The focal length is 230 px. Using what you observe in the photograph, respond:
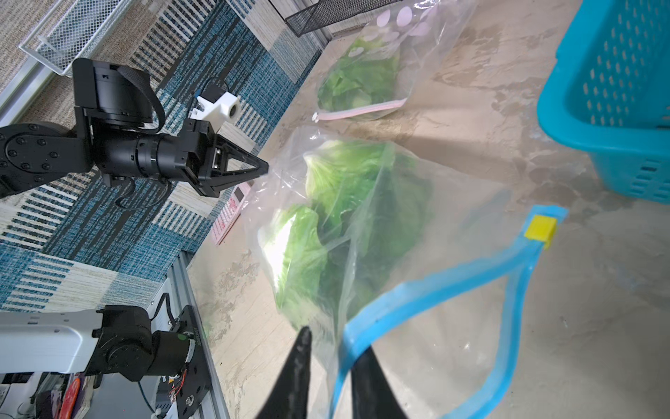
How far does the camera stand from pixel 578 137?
127mm

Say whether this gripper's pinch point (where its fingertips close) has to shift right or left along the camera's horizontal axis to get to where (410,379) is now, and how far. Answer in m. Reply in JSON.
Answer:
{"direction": "right", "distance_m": 0.072}

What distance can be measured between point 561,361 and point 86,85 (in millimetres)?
507

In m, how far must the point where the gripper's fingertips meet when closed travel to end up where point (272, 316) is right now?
0.297

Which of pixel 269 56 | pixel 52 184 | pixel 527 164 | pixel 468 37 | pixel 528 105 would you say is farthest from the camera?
pixel 269 56

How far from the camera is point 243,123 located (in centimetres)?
68.0

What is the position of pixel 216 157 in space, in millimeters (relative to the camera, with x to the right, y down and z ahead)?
(-157, -64, 324)

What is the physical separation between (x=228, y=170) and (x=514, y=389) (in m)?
0.398

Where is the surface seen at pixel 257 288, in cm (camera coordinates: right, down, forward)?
(-12.8, 13.0, 40.7)

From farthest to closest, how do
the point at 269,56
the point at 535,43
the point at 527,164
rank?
the point at 269,56
the point at 535,43
the point at 527,164

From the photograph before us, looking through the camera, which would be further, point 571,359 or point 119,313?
point 119,313

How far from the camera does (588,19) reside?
5.86 inches

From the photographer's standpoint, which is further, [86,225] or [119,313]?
[86,225]

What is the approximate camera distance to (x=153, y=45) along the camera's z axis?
20.43 inches

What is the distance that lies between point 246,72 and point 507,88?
61.2cm

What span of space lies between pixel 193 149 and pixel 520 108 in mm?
382

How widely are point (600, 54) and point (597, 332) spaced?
172mm

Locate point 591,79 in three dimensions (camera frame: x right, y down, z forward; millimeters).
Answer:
(167, -77, 151)

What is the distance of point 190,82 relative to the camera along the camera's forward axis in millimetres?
578

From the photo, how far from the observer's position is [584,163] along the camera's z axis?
20.6 centimetres

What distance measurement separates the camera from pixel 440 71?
36.1cm

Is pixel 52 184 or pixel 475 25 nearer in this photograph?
pixel 475 25

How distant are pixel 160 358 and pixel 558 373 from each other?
0.505m

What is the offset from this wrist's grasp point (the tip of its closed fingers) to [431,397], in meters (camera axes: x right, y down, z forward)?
(0.085, 0.101, 0.106)

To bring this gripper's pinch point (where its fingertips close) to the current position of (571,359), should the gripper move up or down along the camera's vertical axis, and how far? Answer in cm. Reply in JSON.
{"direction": "down", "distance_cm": 4.8}

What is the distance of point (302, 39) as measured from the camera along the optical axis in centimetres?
71.1

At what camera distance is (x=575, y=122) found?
130 millimetres
